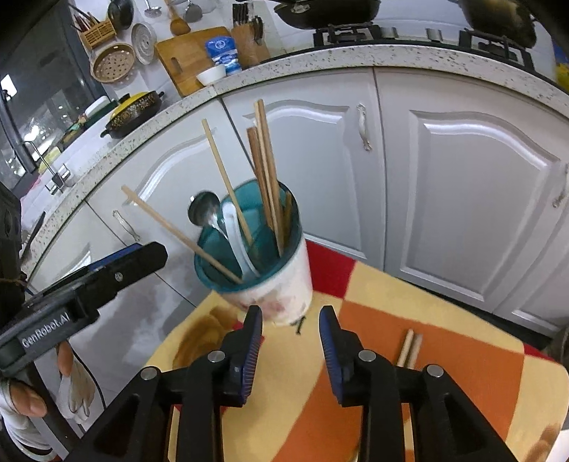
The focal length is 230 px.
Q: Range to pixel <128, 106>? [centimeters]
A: Around 59.0 centimeters.
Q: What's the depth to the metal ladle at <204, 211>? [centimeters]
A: Close to 23.9 centimeters.
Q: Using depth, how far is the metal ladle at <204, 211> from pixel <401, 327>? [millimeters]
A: Best guess: 257 millimeters.
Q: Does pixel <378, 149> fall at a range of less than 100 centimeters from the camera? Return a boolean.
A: true
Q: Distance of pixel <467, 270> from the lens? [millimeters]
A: The camera is 477 millimeters from pixel <467, 270>.
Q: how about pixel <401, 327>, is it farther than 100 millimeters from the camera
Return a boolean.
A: true
